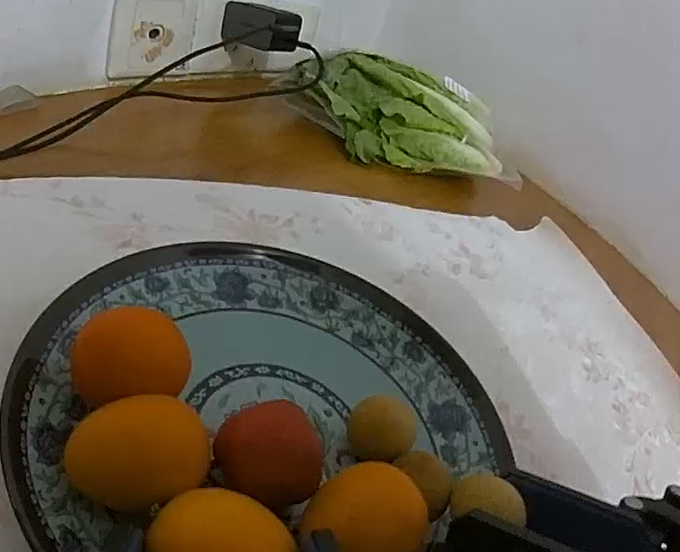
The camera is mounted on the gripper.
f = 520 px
In camera coordinates, the plate @ (x=240, y=273) has a depth of 21.5 cm.
The range from the camera to the red fruit @ (x=267, y=453) is 12.8 cm.
Comparing how far the spot at pixel (x=600, y=379) and the spot at pixel (x=486, y=147) are from the camera, the nearer is the spot at pixel (x=600, y=379).
The nearer to the camera, of the spot at pixel (x=269, y=114) and the spot at pixel (x=90, y=292), is the spot at pixel (x=90, y=292).
